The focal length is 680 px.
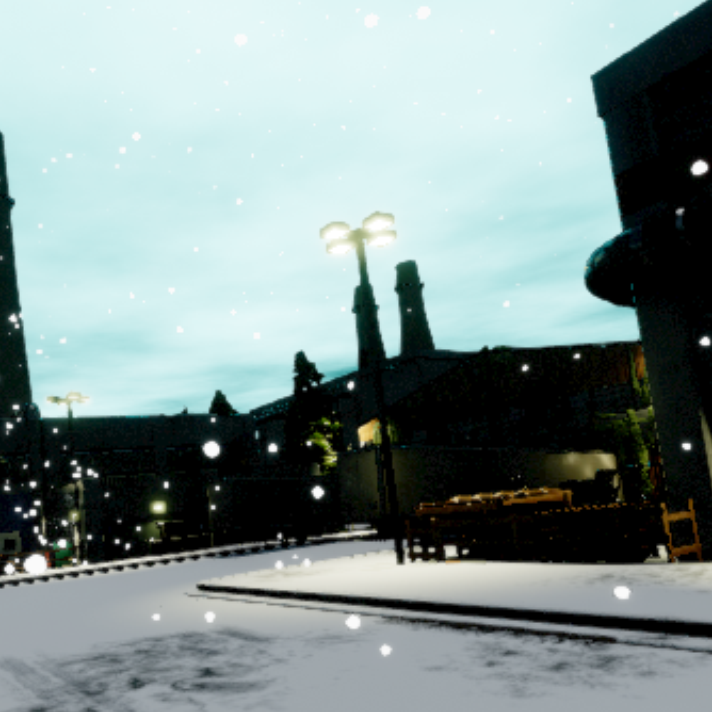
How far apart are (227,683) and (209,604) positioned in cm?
852

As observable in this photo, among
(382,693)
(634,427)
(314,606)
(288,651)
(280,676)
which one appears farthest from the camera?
(634,427)

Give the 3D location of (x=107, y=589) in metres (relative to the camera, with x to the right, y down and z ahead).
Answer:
(-9.06, 8.58, 22.84)

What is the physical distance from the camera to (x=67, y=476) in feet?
145

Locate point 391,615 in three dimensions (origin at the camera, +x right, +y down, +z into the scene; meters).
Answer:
(0.59, 4.77, 12.07)

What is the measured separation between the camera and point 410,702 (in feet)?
22.6

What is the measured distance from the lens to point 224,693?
303 inches

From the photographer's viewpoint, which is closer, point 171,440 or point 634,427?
point 634,427

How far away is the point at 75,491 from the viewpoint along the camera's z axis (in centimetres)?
3681

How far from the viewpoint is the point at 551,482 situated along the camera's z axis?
105ft

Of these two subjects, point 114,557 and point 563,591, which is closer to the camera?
point 563,591

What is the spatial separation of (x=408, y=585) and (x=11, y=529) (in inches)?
1427

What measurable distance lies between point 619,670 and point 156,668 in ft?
20.4

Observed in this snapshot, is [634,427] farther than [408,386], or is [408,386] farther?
[408,386]

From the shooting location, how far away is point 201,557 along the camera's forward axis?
3571 cm

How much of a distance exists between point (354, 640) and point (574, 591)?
3945 millimetres

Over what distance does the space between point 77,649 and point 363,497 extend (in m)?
15.8

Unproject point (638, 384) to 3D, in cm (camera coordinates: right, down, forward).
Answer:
(1308, 180, 3505)

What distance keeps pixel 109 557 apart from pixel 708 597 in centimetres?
3419

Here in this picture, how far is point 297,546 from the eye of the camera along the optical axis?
125 ft

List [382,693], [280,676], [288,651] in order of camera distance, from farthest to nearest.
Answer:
[288,651]
[280,676]
[382,693]

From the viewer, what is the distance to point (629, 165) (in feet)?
54.7

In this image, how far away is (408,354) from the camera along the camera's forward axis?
6800 cm
